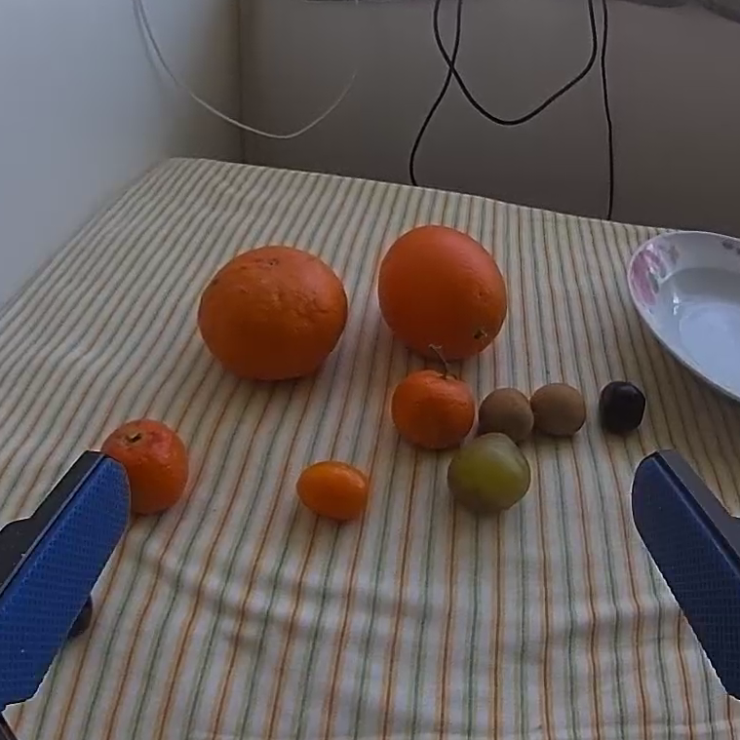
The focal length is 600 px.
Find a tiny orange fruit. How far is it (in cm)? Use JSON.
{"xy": [333, 489], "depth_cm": 22.2}
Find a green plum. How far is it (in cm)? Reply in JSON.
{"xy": [489, 473], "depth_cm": 22.2}
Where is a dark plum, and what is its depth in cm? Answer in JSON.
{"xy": [621, 407], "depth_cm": 26.8}
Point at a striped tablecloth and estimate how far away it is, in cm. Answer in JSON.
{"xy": [395, 668], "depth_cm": 17.6}
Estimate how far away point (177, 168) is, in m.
0.464
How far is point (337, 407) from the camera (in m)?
0.279
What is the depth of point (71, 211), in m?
0.378
